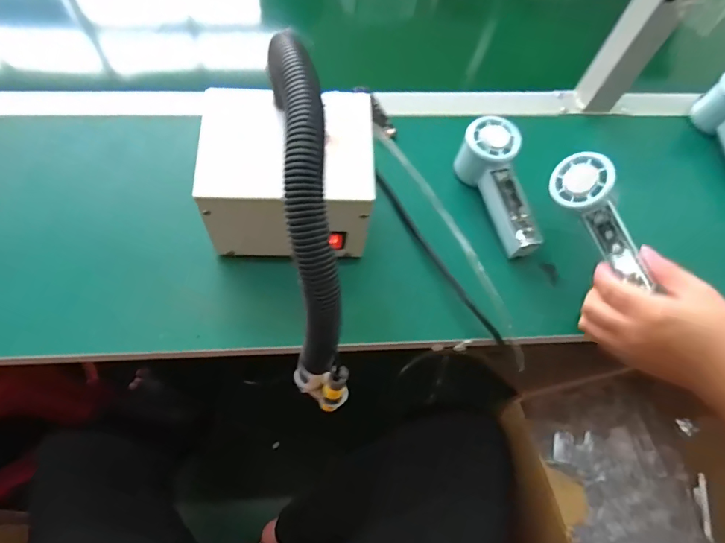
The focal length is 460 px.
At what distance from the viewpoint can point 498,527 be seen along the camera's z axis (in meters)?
0.553

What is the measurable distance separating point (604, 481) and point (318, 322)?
0.725 meters

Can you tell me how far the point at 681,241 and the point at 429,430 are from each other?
41.0cm

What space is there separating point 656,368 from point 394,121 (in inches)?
15.48

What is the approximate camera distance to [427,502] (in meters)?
0.555

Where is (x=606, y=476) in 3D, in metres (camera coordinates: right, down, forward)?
(0.421, 0.358, 0.809)

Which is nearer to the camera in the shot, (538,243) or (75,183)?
(538,243)

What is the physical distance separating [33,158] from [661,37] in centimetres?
73.1

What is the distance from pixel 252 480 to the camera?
42.79 inches

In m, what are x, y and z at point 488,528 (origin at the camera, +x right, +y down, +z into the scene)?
(0.150, 0.311, 0.549)

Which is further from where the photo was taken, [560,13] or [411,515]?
[560,13]

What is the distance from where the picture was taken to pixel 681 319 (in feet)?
1.294

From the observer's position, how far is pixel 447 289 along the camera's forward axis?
1.660 feet

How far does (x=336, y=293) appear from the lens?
328mm

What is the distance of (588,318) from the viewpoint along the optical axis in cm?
45.3

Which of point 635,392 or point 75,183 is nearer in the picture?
point 75,183

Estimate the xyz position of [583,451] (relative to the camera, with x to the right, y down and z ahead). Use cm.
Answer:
(37.7, 31.1, 80.2)

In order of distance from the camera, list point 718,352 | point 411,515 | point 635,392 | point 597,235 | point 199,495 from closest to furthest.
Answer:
point 718,352 < point 597,235 < point 411,515 < point 635,392 < point 199,495

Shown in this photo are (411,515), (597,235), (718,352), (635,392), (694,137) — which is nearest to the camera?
(718,352)

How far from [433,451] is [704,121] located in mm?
551

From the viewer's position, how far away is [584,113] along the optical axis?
2.094ft

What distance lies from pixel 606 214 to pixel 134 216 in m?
0.610

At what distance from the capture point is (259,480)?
1.090 m
